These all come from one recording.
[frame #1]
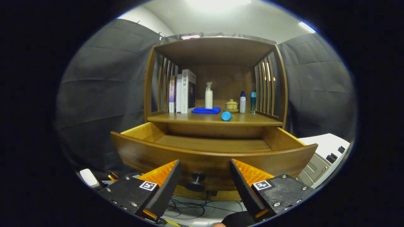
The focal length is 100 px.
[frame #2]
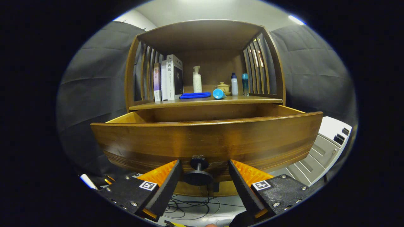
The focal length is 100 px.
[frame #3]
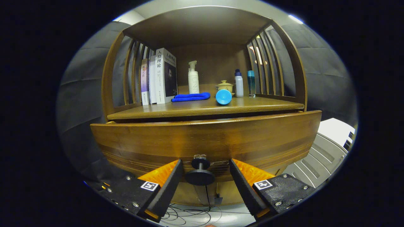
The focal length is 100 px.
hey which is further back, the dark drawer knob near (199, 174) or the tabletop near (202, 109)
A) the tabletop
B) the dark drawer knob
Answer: A
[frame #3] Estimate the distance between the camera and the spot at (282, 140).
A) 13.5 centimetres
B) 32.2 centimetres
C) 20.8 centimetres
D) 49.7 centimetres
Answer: A
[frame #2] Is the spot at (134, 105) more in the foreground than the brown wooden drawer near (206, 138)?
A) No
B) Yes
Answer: A
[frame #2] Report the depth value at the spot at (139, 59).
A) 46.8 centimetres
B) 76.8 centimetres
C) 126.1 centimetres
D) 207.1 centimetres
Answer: B
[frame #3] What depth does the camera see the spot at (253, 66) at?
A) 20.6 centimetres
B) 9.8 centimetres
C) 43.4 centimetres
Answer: C
